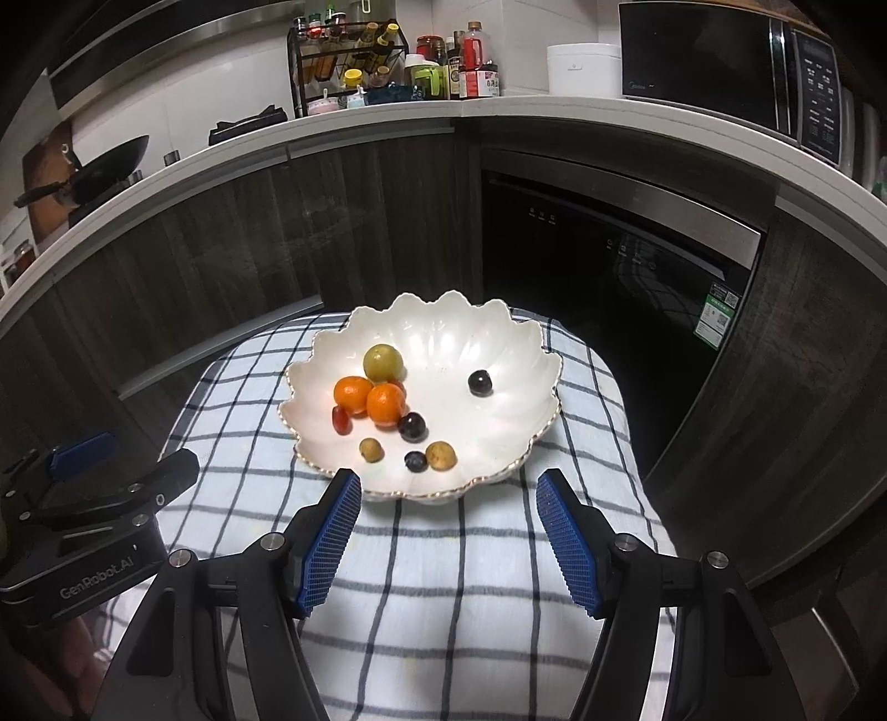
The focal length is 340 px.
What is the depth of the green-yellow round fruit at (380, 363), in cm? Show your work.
True size ≈ 4.6 cm
Edge pixels: (363, 363), (403, 363)
Apparent size = 403 - 363 = 40 px
Depth = focal length · true size / apparent size = 340 · 4.6 / 40 = 39.1 cm
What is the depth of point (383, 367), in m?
0.383
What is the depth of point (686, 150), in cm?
27.0
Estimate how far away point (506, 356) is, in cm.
39.2
